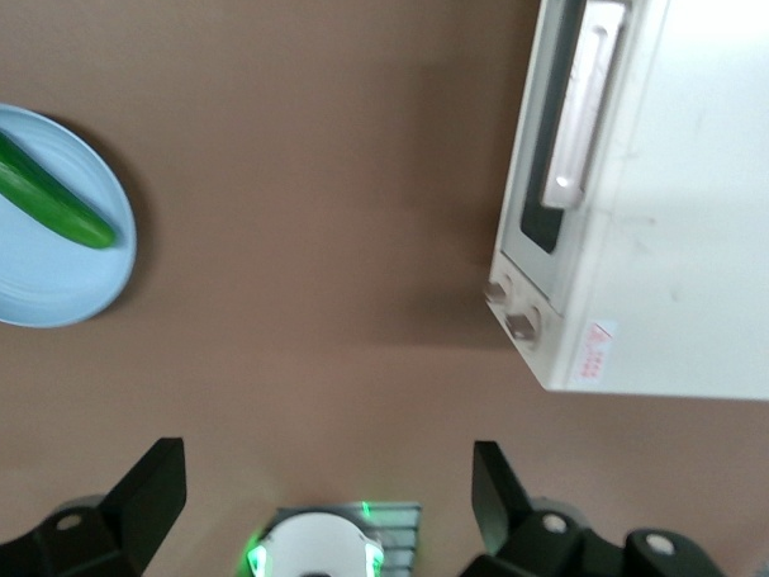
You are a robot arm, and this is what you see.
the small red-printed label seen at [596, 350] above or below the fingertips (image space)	above
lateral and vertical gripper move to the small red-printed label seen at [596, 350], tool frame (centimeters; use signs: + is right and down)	[17.9, 3.1]
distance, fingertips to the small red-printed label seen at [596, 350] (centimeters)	27.7
